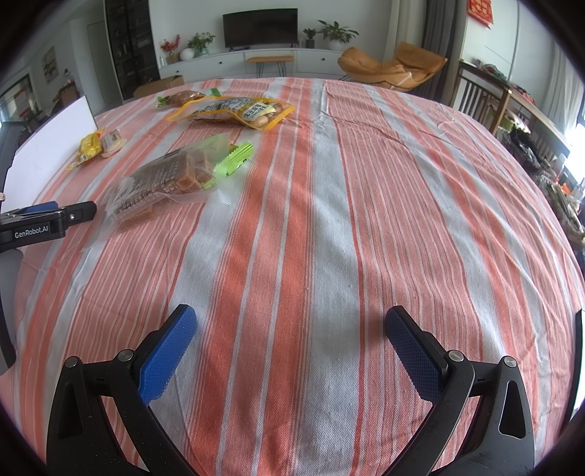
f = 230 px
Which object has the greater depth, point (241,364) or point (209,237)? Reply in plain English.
My answer is point (209,237).

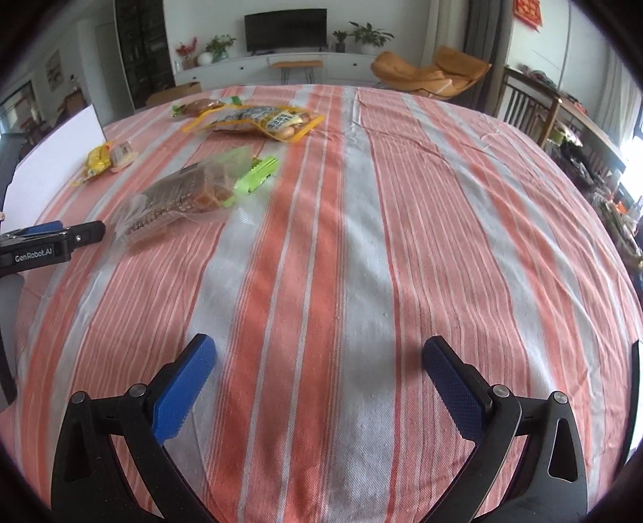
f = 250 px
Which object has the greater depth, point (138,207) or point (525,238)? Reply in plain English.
My answer is point (525,238).

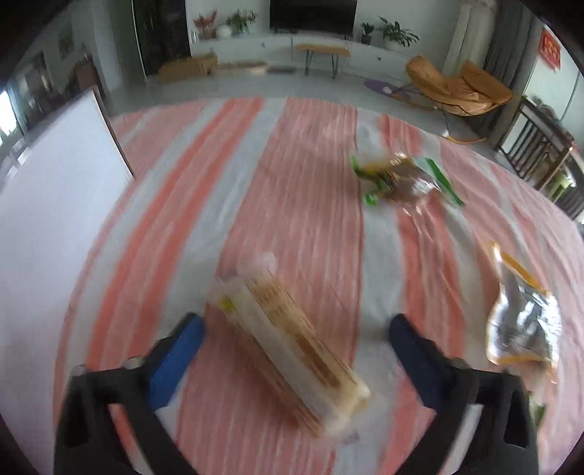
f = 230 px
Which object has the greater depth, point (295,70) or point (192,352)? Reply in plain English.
My answer is point (295,70).

